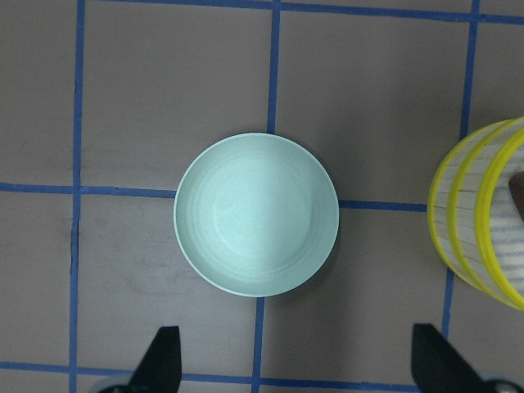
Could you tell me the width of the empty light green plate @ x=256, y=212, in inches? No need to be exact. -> around 8 inches
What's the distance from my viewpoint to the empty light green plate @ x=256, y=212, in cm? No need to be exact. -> around 48 centimetres
